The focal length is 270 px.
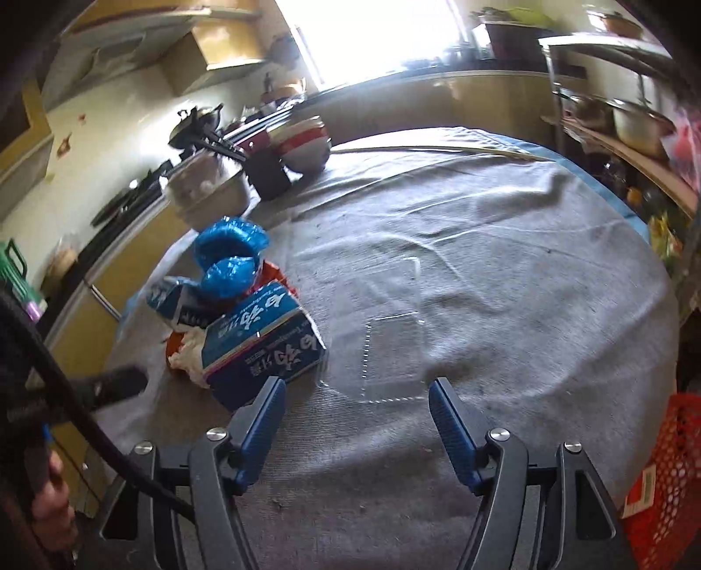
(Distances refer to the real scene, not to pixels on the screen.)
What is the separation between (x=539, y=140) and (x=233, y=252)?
5.200ft

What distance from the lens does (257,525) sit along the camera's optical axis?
120 millimetres

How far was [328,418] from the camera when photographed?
6.31 inches

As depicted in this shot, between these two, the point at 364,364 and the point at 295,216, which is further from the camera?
the point at 295,216

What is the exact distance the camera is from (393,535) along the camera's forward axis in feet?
0.330

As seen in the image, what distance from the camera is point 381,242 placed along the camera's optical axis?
264mm

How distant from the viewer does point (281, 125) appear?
1.135 meters

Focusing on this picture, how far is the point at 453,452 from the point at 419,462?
5.5cm

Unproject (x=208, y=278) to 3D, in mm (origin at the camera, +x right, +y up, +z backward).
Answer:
(-119, 25, -195)

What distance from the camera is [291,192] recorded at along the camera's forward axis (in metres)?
0.477

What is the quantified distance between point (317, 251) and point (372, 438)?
20.9cm

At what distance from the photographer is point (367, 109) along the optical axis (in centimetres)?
117.3

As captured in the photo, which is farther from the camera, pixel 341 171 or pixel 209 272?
pixel 341 171

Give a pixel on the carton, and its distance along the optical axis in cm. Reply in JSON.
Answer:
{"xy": [263, 347], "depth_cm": 17.5}

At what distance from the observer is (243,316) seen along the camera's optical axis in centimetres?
19.3

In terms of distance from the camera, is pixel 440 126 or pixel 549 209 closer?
pixel 549 209

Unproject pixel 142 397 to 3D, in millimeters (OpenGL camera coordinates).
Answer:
(-252, -105, -235)

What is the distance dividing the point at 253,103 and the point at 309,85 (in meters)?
0.474

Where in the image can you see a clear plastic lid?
[394, 351]
